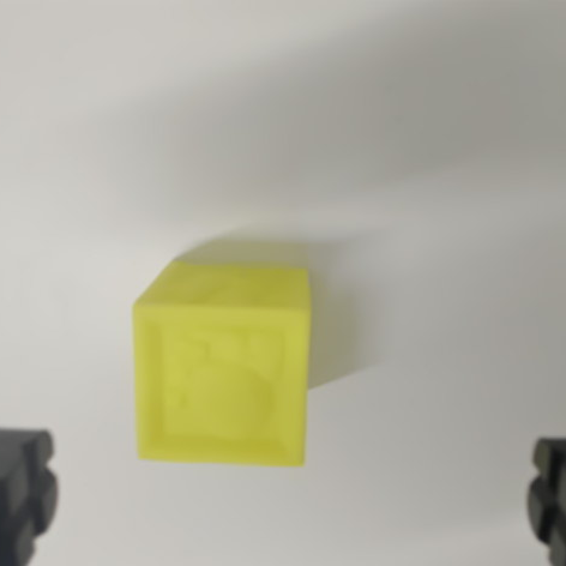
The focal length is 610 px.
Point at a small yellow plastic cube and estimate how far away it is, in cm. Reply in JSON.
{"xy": [221, 330], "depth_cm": 18.8}
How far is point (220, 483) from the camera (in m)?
0.261
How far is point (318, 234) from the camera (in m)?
0.229
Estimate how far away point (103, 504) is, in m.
0.265
